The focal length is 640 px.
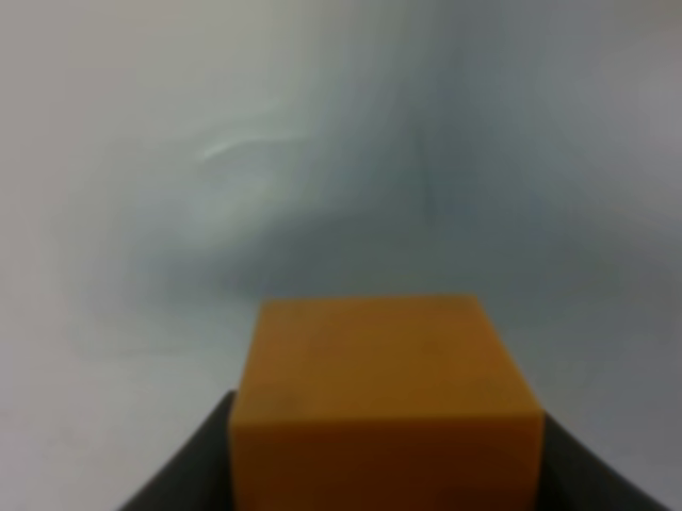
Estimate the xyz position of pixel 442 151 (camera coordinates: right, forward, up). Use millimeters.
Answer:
(28, 172, 29)

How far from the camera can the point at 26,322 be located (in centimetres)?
18.5

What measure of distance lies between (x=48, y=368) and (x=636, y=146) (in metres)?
0.174

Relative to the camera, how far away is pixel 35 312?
18.4 cm

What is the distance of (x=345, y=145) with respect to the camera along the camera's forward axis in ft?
0.568

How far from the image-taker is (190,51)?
170 mm

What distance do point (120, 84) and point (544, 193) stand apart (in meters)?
0.117

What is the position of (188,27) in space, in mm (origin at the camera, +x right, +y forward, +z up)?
(-39, 169, 61)

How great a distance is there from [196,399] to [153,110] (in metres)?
0.082

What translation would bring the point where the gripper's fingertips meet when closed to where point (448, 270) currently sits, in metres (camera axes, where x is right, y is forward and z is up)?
(0.026, 0.058, 0.028)

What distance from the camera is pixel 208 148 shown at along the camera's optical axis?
6.91 inches

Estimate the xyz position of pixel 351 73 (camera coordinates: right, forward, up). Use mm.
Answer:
(3, 169, 49)

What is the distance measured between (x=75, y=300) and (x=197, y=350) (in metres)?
0.037

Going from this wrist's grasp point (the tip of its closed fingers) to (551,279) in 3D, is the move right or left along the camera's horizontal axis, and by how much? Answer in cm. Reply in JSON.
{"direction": "right", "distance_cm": 5.4}

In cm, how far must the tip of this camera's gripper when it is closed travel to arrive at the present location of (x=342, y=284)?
6.5

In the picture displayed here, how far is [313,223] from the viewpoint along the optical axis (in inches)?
6.99

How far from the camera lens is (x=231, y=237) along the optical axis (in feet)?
0.589

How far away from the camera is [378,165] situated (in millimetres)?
174

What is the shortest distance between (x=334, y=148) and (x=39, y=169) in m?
0.081

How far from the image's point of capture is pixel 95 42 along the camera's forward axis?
171 mm
